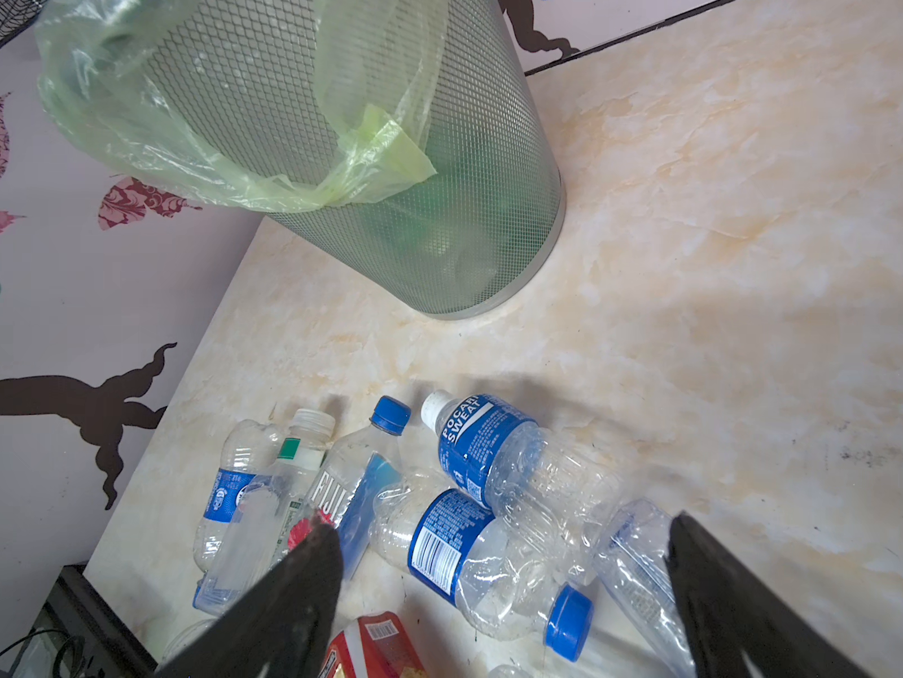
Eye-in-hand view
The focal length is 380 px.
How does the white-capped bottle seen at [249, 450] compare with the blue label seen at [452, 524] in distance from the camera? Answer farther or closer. farther
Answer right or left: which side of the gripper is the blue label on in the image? left
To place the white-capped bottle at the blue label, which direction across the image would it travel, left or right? right
